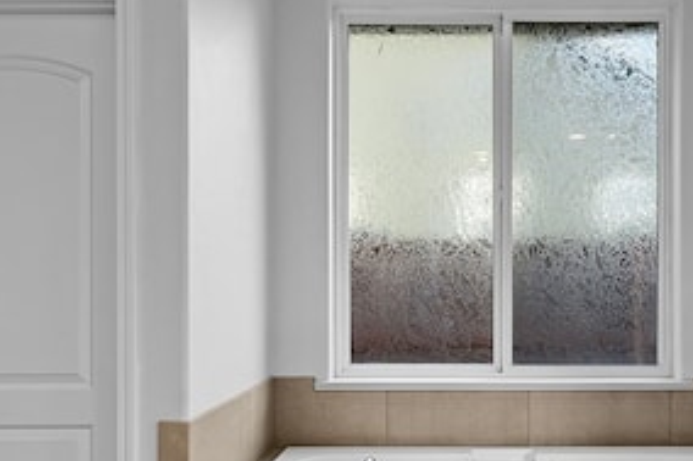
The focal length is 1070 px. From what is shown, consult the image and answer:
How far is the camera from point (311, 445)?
4.05 metres

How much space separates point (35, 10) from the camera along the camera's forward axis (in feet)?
10.3

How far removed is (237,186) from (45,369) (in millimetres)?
857

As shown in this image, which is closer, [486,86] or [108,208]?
[108,208]

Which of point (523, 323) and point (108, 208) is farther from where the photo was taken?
point (523, 323)

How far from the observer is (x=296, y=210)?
13.7 ft

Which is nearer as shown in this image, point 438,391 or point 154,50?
point 154,50

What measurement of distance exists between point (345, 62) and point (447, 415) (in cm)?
144

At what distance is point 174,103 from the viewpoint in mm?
2997

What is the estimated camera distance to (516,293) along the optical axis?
13.5 feet

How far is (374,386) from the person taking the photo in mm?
4064

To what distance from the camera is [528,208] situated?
163 inches

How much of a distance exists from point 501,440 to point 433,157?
1136mm

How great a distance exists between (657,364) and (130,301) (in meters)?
2.13

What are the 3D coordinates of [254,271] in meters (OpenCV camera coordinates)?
(-0.32, 0.15, 3.84)

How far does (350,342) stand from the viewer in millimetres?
4208

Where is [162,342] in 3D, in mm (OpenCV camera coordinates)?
(-494, 307, 2952)

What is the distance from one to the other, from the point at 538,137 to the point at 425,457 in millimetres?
1316

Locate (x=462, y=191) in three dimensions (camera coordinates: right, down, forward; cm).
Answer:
(46, -15, 419)

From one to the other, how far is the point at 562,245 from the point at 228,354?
1449 mm

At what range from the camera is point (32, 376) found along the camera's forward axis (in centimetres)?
310
